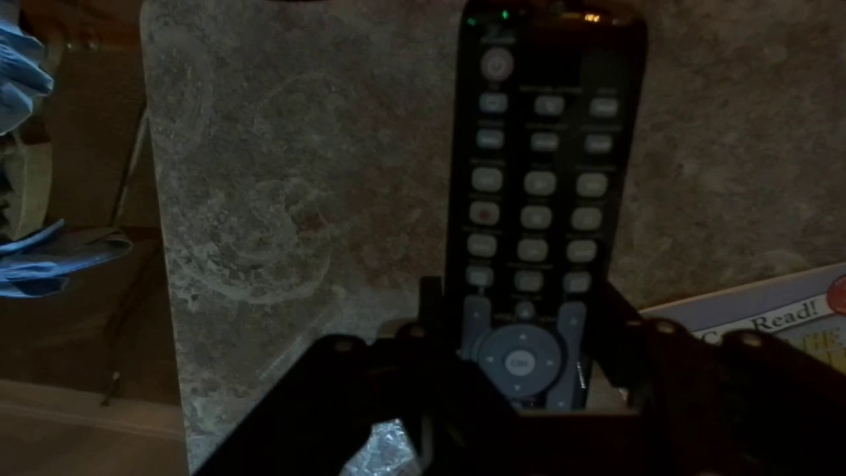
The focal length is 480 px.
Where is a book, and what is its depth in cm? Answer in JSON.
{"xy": [788, 306], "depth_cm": 28.3}
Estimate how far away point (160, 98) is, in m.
0.317
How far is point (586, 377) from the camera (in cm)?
15.3
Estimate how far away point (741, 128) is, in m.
0.266
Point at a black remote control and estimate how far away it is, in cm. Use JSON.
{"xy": [550, 53], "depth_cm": 12.4}
